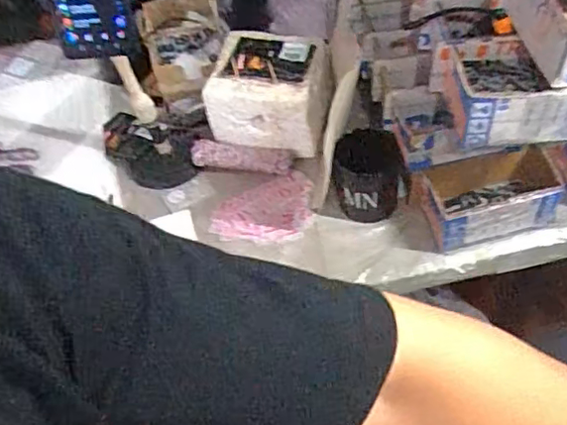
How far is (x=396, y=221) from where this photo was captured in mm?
767

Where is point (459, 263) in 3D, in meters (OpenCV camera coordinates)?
(0.225, 0.064, 0.733)

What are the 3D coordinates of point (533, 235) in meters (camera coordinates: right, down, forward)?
(0.325, 0.030, 0.733)

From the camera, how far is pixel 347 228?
0.797 m

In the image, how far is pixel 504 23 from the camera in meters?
0.622

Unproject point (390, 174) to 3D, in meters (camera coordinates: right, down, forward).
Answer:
(0.135, -0.047, 0.730)

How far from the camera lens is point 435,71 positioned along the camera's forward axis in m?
0.660

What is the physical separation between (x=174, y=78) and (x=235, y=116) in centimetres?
18.3

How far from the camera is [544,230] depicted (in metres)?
0.729

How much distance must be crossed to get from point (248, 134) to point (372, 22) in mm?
236

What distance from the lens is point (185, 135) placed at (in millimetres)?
902

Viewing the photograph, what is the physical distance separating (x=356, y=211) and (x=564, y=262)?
0.290m

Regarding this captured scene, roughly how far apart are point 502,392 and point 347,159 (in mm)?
456

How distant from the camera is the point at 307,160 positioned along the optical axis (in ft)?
2.857

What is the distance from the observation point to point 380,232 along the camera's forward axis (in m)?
0.780

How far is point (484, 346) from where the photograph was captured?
0.326m
